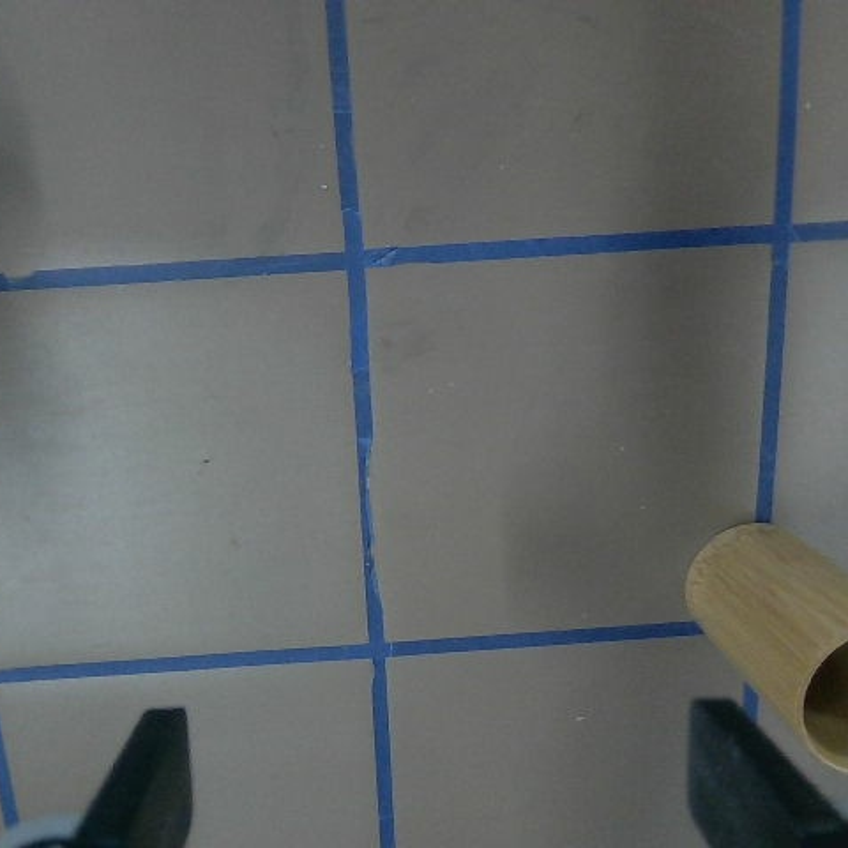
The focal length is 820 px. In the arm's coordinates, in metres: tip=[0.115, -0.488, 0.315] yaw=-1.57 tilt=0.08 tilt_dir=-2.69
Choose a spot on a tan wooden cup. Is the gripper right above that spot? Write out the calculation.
Tan wooden cup: at (811, 654)
Spot straight below the gripper: (374, 422)
Offset right in the image: about 0.199 m
Offset up in the image: about -0.096 m
Image right, in the arm's axes = (cos(yaw), sin(yaw)) = (cos(-1.57), sin(-1.57)) = (0.001, -1.000)
Image up, in the arm's axes = (-sin(yaw), cos(yaw)) = (1.000, 0.001)
Move = offset right * image right + offset up * image up = 0.199 * (0.001, -1.000) + (-0.096) * (1.000, 0.001) = (-0.096, -0.199) m
Target = tip + move = (0.115, -0.488) + (-0.096, -0.199) = (0.019, -0.687) m
Distance to move = sqrt((-0.096)^2 + (-0.199)^2) = 0.221 m
Lined up (within 0.02 m)? 0.221 >= 0.02, so no
